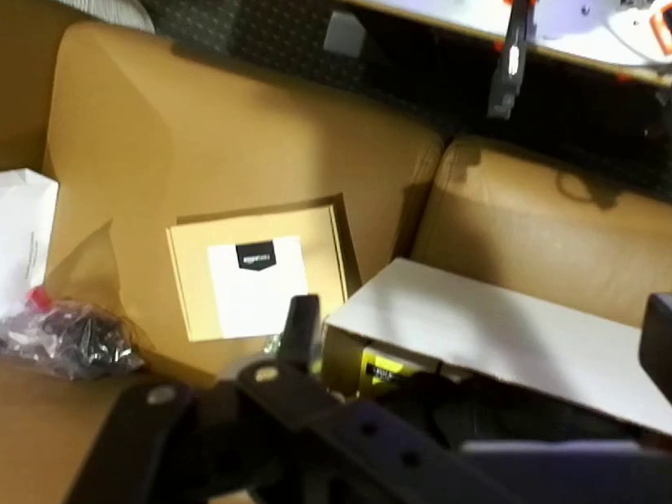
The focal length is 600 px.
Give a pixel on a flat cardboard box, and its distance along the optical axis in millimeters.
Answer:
[322,252], 790 millimeters

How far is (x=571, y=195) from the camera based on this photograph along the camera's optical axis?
0.752 meters

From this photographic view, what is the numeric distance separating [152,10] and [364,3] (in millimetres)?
979

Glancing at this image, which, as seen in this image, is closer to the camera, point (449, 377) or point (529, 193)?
point (449, 377)

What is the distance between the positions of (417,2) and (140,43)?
0.539 metres

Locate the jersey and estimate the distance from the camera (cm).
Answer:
[484, 411], 60.8 cm

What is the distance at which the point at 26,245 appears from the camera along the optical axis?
3.003ft

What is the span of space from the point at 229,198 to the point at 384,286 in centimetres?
27.5

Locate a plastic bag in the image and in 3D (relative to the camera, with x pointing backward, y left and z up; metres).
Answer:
[70, 340], at (-0.895, 0.386, -0.130)

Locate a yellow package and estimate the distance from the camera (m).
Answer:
(383, 368), 0.760 m

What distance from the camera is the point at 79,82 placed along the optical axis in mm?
900

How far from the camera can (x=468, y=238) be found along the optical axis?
2.593 ft

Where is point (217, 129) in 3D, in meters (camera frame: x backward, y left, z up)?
(-0.838, 0.163, 0.169)

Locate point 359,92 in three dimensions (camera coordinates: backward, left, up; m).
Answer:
(-1.232, -0.049, 0.330)

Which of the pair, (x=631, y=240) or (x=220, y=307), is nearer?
(x=631, y=240)

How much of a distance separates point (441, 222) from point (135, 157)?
44.6 centimetres

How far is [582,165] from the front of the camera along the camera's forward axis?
116.3 centimetres

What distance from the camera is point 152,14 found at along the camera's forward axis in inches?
52.60

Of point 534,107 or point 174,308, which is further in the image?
point 534,107

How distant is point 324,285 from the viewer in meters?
0.799

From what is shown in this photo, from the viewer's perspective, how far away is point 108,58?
88.3 cm
